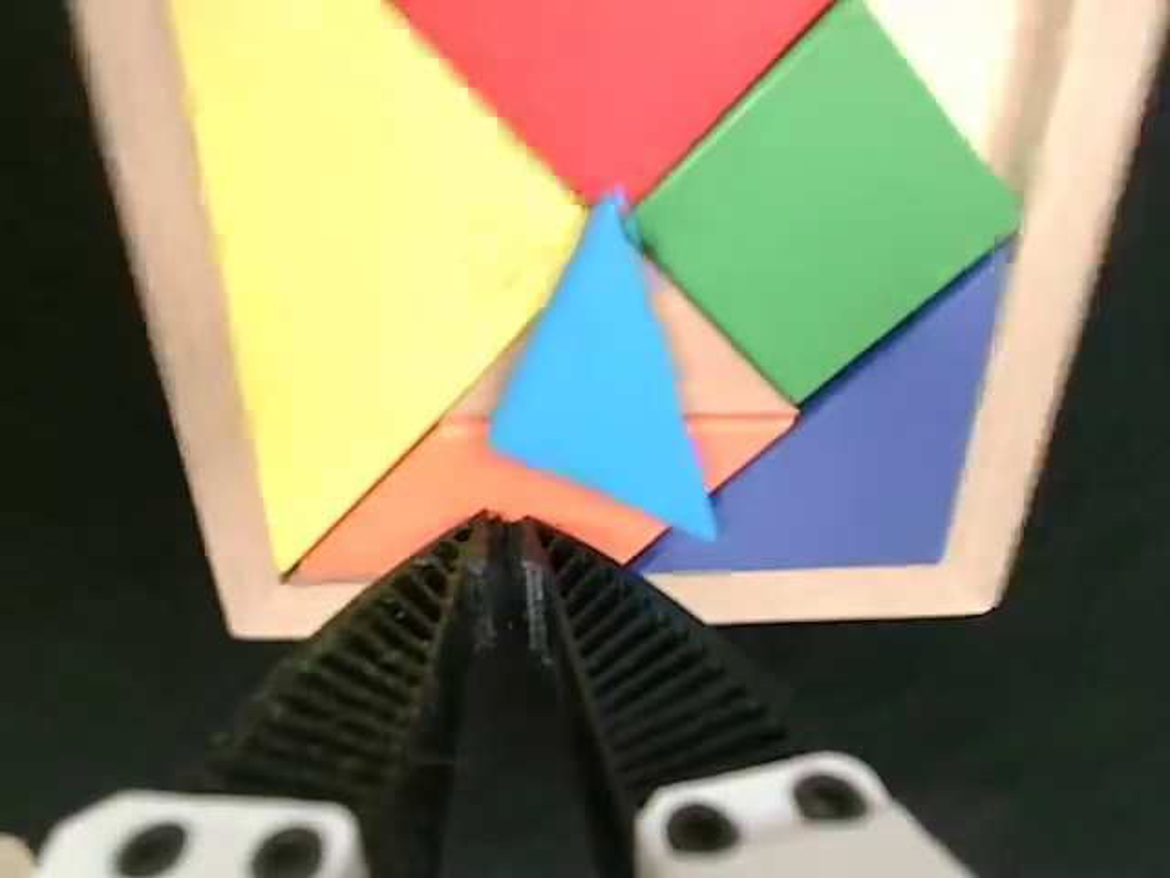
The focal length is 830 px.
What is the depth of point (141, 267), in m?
0.10
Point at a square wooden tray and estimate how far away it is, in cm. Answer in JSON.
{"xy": [163, 348], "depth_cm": 10.9}
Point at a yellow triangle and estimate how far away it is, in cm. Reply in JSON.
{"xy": [366, 236], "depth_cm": 10.4}
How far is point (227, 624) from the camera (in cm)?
13.7
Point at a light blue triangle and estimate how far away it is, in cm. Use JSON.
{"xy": [595, 385], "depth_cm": 10.9}
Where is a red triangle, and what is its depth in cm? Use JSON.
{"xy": [602, 74], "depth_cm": 9.6}
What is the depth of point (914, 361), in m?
0.11
